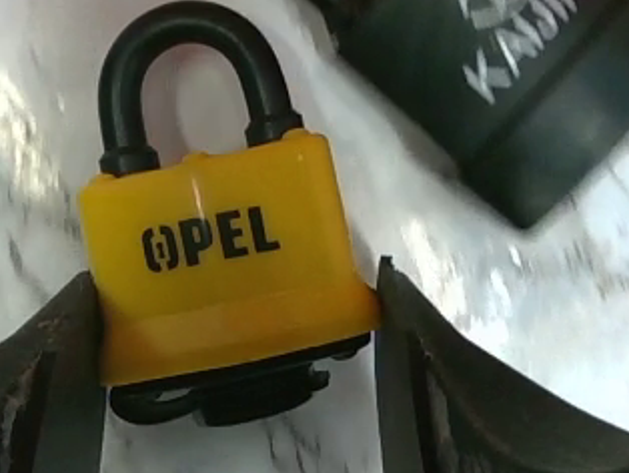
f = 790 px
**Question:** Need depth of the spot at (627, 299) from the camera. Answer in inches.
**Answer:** The depth is 6.6 in.

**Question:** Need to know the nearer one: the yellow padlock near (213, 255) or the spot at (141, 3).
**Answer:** The closer one is the yellow padlock near (213, 255).

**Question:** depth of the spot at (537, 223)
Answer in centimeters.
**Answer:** Somewhere near 13.8 cm.

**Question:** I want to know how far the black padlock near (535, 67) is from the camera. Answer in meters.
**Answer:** About 0.130 m from the camera.

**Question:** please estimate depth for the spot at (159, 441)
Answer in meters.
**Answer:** It's 0.162 m away.

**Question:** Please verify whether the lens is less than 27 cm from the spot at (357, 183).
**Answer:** yes

